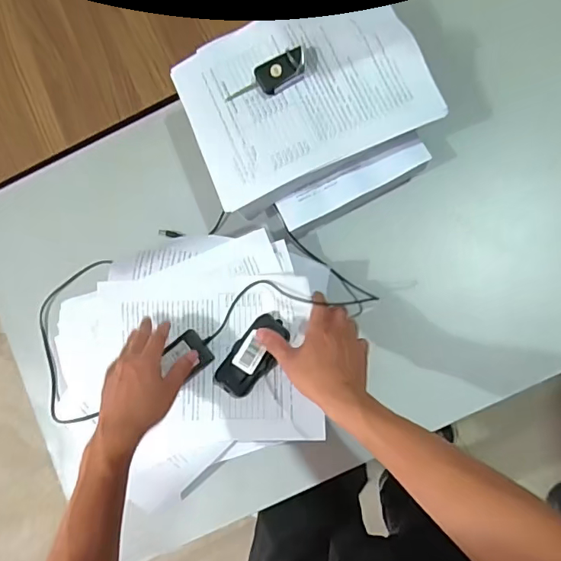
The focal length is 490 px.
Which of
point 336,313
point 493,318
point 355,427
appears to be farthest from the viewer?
point 493,318

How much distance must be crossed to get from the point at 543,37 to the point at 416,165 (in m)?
0.282

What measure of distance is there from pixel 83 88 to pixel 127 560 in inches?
27.31

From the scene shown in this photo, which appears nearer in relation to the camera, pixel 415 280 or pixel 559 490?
pixel 415 280

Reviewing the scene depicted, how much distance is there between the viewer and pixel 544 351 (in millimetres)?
642

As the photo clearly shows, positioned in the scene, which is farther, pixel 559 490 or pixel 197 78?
pixel 559 490

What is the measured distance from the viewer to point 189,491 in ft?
2.218

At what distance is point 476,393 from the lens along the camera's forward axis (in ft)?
2.139

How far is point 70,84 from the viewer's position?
773mm

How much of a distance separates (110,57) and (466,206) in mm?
586

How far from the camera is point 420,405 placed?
0.668 m

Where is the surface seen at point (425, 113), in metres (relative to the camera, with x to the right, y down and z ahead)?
(0.173, -0.199, 0.588)

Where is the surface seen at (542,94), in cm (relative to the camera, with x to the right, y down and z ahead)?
(36.6, -26.0, 69.0)

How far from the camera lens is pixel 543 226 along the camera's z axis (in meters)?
0.679

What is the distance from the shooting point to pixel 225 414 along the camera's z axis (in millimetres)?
622

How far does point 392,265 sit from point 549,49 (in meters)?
0.378

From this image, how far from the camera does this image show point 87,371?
646mm

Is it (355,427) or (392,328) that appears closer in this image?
(355,427)

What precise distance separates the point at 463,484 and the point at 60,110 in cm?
75.1

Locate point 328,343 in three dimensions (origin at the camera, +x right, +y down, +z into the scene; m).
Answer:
(0.052, 0.069, 0.539)

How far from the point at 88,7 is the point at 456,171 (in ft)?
2.042

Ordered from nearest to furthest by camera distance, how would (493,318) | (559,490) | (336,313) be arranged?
(336,313), (493,318), (559,490)

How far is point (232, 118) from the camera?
621 millimetres
